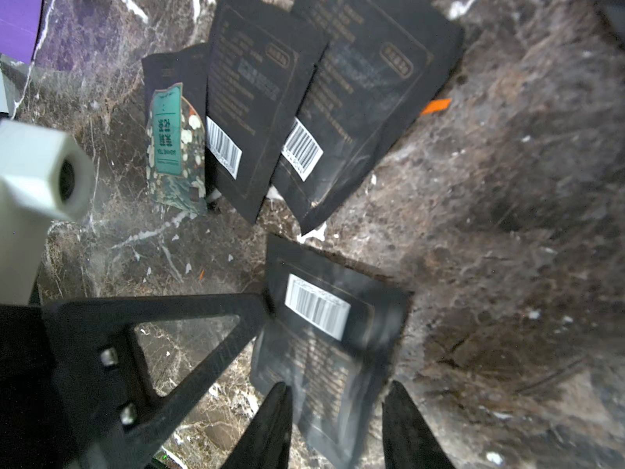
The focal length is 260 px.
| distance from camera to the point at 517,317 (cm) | 8 |
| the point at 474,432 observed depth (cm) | 9 |
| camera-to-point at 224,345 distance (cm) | 12 |
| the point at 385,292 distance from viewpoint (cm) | 11 |
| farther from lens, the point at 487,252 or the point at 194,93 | point at 194,93 |
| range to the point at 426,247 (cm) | 10 |
